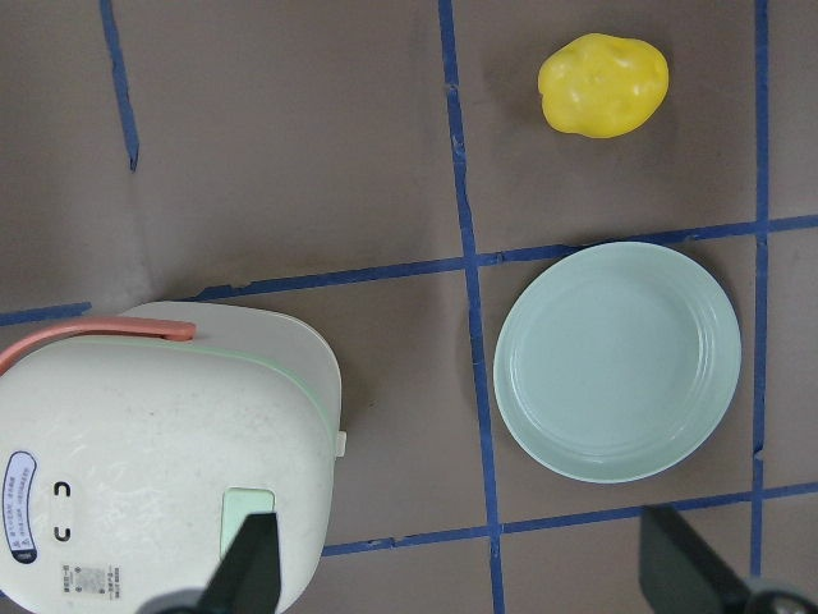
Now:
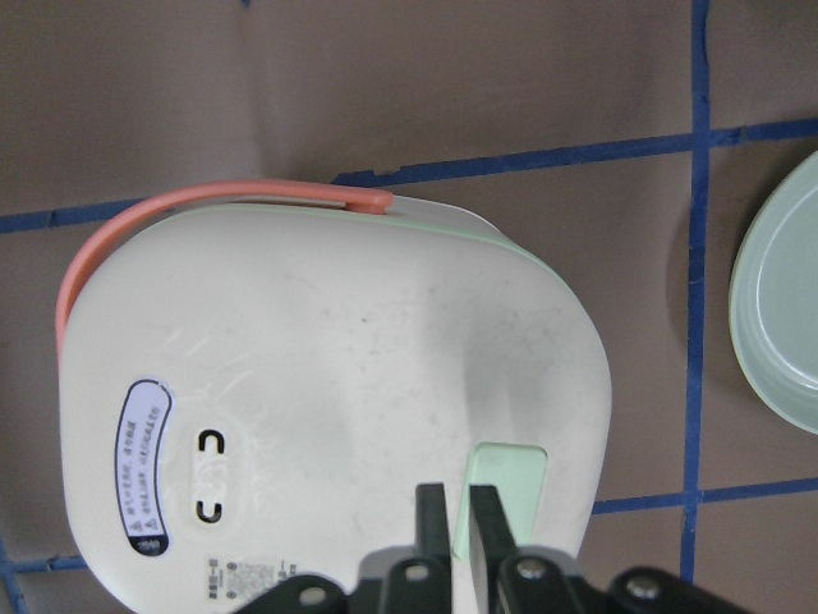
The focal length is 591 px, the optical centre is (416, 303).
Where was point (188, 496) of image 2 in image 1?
[48, 524]
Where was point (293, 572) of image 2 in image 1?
[117, 573]
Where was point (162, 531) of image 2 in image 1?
[33, 547]
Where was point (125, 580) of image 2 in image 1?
[10, 580]
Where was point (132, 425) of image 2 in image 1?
[12, 479]
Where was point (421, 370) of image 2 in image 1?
[188, 443]
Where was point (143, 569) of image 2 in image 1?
[21, 572]
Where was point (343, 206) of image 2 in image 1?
[162, 335]
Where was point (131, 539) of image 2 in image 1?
[13, 552]
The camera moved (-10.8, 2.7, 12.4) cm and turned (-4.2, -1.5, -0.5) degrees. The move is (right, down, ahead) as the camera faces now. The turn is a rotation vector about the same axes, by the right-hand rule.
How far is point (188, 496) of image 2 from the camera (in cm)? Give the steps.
In image 1: (48, 524)
Lens distortion: small
Corrected for the turn = (48, 524) rotated by (4.2, 1.5, 0.5) degrees = (76, 470)
Parallax in x = 76 - 188 = -112 px
Pixels from centre = 76 - 416 = -340 px
Depth = (focal length * move right - pixels from centre * move ahead) / parallax = (591 * (-10.8) - (-340) * 12.4) / (-112) = (-6382.8 - (-4216)) / (-112) = -2166.8 / (-112) = 19.3 cm
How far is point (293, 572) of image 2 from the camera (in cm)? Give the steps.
In image 1: (117, 573)
Lens distortion: small
Corrected for the turn = (117, 573) rotated by (4.2, 1.5, 0.5) degrees = (143, 517)
Parallax in x = 143 - 293 = -150 px
Pixels from centre = 143 - 416 = -273 px
Depth = (focal length * move right - pixels from centre * move ahead) / parallax = (591 * (-10.8) - (-273) * 12.4) / (-150) = (-6382.8 - (-3385.2)) / (-150) = -2997.6 / (-150) = 20.0 cm
